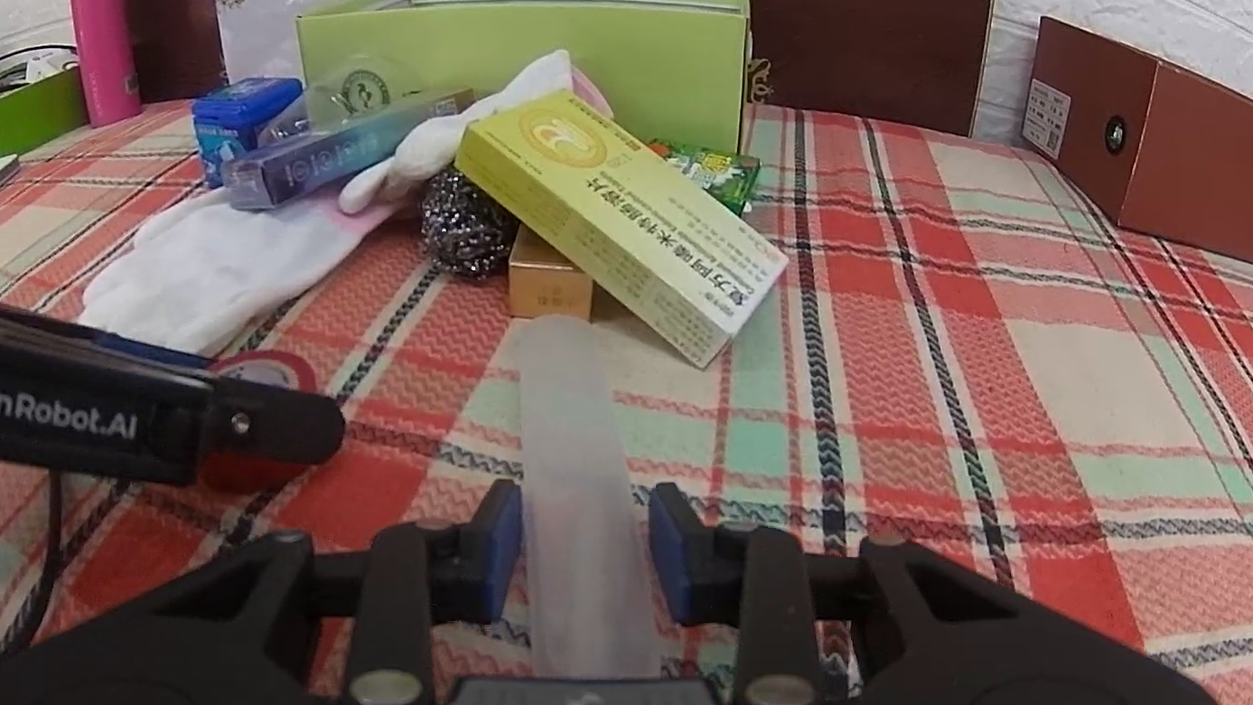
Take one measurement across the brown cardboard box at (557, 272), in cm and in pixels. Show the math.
Physical size ≈ 2.7 cm
Edge pixels: (508, 270), (585, 274)
Size in the image = sqrt((585 - 508)^2 + (274 - 270)^2) = 77 px
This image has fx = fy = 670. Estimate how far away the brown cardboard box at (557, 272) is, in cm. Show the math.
Distance = focal length * physical size / size in the image = 670 * 2.7 / 77 = 23.5 cm
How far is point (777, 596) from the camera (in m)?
0.075
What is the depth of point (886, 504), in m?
0.172
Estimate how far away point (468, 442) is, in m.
0.194
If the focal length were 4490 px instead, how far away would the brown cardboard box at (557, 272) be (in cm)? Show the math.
Distance = focal length * physical size / size in the image = 4490 * 2.7 / 77 = 157.4 cm
